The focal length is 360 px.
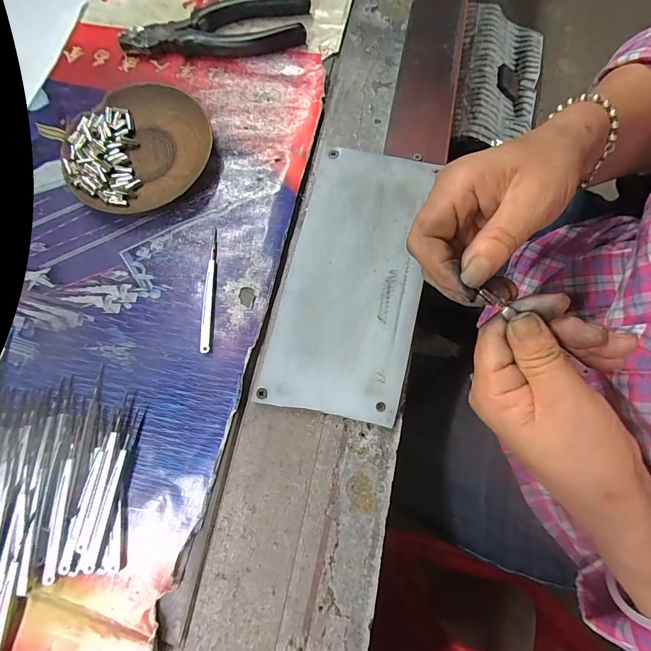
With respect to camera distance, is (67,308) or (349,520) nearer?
(349,520)

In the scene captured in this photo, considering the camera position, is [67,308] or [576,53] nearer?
[67,308]

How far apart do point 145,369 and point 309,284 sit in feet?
0.423

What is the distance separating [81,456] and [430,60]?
0.406m

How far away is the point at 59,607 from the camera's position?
0.215m

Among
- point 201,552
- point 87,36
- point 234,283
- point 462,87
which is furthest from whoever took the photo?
point 462,87

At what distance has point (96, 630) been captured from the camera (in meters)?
0.211

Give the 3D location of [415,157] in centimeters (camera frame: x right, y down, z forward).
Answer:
(7.1, -13.2, 28.3)

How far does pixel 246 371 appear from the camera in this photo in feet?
0.801

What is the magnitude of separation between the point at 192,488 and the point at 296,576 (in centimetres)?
8.2

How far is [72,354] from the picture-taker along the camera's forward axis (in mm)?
256

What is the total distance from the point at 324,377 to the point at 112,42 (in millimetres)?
353

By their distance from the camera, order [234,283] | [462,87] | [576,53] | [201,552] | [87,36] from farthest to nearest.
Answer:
[576,53]
[462,87]
[87,36]
[234,283]
[201,552]

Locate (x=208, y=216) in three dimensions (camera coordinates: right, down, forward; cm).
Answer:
(-9.0, -8.4, 27.9)

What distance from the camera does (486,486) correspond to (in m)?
0.317

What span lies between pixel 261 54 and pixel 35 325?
0.287 m

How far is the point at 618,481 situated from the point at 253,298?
232 mm

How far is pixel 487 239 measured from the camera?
191 millimetres

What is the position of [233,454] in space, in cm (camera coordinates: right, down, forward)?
(-6.0, 8.4, 23.6)

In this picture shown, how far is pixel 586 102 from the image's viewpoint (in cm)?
22.8

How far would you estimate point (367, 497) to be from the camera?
226mm

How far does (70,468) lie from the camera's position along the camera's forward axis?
8.94 inches

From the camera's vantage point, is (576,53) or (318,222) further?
(576,53)
